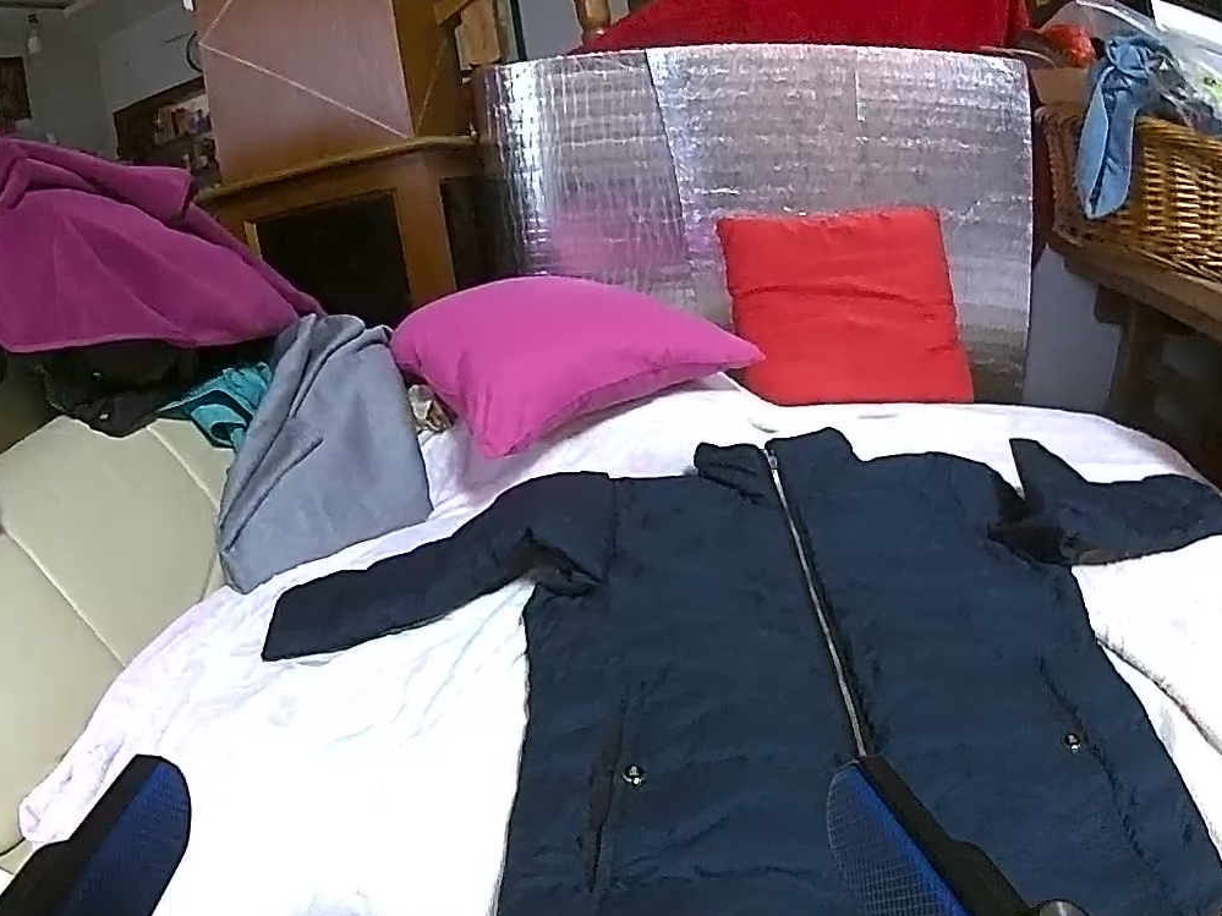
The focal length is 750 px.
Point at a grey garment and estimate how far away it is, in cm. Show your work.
Pixel: (323, 476)
Edge pixels: (232, 464), (411, 419)
Size in the image = √((411 − 232)² + (464 − 419)²) = 185 px
Real size ≈ 24.8 cm
Distance from the camera = focal length × real size / size in the image = 750 × 24.8 / 185 = 100.5 cm
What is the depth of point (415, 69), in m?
1.126
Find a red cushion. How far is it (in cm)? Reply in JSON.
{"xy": [847, 300], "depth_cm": 114.6}
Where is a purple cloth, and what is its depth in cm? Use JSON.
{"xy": [38, 245], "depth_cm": 69.1}
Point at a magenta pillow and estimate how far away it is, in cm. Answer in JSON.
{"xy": [527, 355], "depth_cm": 90.6}
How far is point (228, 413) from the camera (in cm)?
93.0
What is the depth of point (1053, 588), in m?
0.519
